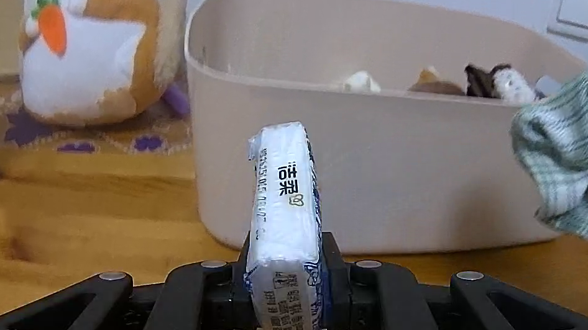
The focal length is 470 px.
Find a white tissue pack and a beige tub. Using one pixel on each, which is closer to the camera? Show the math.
White tissue pack: at (283, 275), depth ≈ 9.2 cm
Beige tub: at (414, 172), depth ≈ 23.6 cm
Depths: 9.2 < 23.6
Closer to the camera: white tissue pack
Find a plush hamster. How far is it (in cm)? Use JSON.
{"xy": [104, 4], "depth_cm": 32.6}
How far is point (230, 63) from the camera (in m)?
0.39
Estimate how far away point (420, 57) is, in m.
0.42
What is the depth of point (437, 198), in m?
0.25
